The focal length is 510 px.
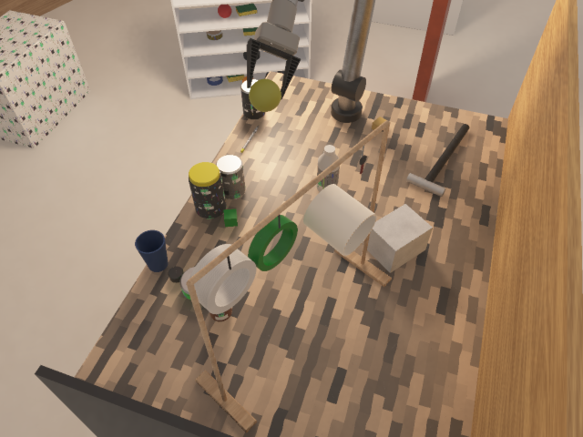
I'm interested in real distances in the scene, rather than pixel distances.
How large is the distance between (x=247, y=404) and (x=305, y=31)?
219.2 cm

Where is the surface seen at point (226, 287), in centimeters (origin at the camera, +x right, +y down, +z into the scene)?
(-11.1, 11.8, 86.4)

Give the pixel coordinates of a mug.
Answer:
(339, 219)

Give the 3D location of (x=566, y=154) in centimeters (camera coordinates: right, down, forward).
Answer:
(47.6, -11.1, 87.5)

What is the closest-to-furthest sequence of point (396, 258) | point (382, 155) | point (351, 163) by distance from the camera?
point (382, 155), point (396, 258), point (351, 163)

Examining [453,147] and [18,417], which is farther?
[18,417]

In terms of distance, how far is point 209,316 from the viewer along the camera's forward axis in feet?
3.949

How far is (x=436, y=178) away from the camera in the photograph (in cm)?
148.6

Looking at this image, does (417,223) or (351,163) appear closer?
(417,223)

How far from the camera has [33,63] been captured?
2.433m

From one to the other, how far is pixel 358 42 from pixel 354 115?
237 millimetres

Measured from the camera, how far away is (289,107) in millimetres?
1702

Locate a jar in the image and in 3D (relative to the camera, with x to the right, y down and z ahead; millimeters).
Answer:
(207, 189), at (-217, -74, 1299)

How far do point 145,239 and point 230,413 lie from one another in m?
0.474

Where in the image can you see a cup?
(151, 244)

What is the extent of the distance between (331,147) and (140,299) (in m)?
0.626

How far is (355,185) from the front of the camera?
1472 mm

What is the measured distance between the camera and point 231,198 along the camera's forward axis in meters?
1.430

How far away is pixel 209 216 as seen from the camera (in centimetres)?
137.9

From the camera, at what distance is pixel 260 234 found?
2.720 feet
